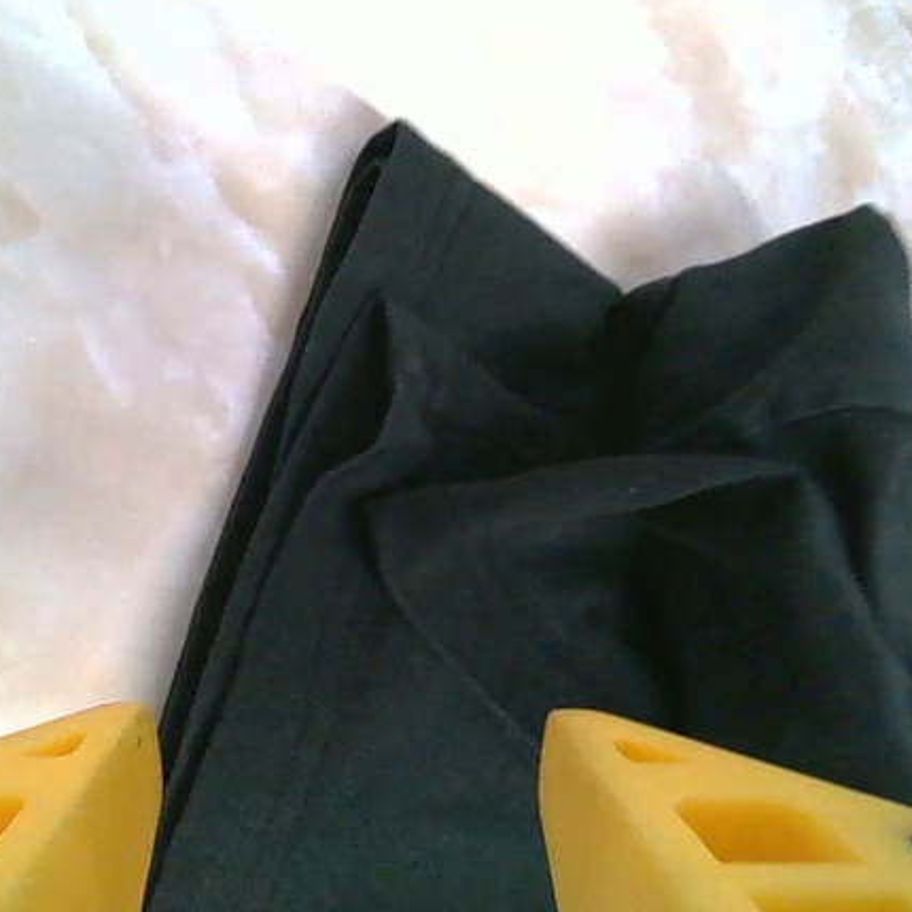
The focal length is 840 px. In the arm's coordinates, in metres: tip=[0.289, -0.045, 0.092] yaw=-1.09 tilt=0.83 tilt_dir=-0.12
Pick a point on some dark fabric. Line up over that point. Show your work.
Dark fabric: pixel (535, 490)
Spot straight below the gripper: (128, 688)
Offset right in the image ~ 0.071 m
Offset up in the image ~ 0.039 m
Image right, in the arm's axes = (cos(yaw), sin(yaw)) = (cos(-1.09), sin(-1.09)) = (0.462, -0.887)
Image up, in the arm's axes = (-sin(yaw), cos(yaw)) = (0.887, 0.462)
Move = offset right * image right + offset up * image up = 0.071 * (0.462, -0.887) + 0.039 * (0.887, 0.462) = (0.067, -0.045) m
Goal = tip + move = (0.289, -0.045) + (0.067, -0.045) = (0.356, -0.090) m
Length of the move = sqrt(0.067**2 + (-0.045)**2) = 0.081 m
Lined up before moving (within 0.02 m)? 0.081 >= 0.02, so no
